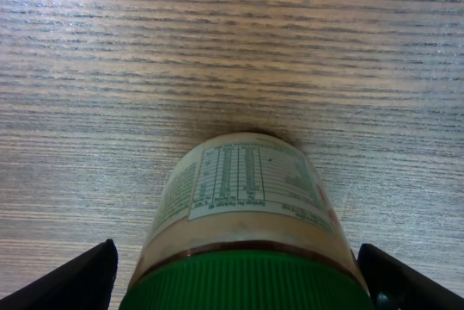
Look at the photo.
To center the green-lidded jar at <245, 250> on the tool axis, the gripper moves 2 millimeters to the right and 26 millimeters up.
Distance from the fingertips to the lid at <240, 279>: 39 millimeters.
